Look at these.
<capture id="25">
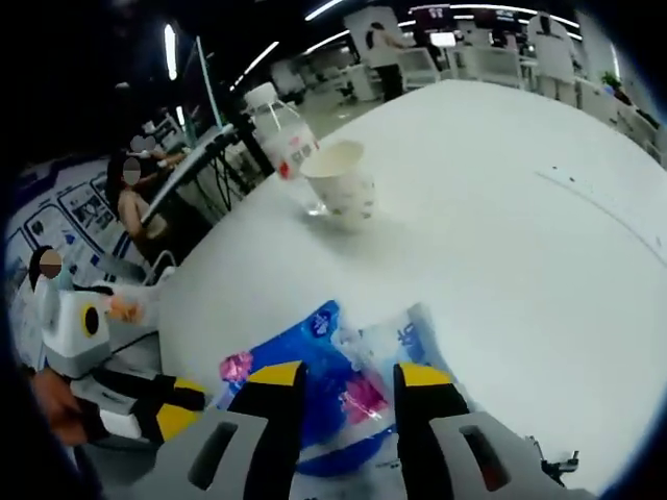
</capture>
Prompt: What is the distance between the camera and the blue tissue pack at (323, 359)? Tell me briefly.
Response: Estimated at 143 mm.

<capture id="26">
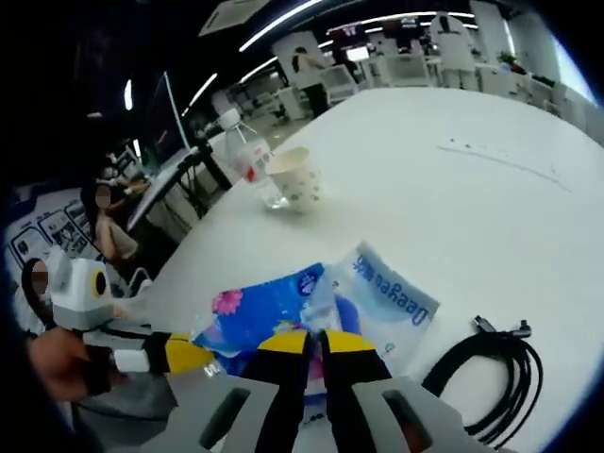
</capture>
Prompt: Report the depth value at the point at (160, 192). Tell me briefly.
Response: The point at (160, 192) sits about 369 mm away.

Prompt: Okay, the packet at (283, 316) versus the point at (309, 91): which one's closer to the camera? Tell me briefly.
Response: The packet at (283, 316) is closer to the camera.

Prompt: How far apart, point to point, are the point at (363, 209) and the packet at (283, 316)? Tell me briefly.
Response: 175 mm or so.

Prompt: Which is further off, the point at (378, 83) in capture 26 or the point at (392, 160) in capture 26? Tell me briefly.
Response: The more distant is the point at (378, 83) in capture 26.

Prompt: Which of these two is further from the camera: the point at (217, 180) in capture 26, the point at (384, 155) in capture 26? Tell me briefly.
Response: The point at (217, 180) in capture 26 is further.

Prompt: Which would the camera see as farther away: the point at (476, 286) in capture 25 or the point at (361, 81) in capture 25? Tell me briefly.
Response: My answer is the point at (361, 81) in capture 25.

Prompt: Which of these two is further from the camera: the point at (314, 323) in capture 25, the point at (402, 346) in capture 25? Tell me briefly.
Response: The point at (314, 323) in capture 25, it's more distant.

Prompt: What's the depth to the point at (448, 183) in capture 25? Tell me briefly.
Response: The camera is 235 mm from the point at (448, 183) in capture 25.

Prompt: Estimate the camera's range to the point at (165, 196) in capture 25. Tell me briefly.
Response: Somewhere near 311 mm.

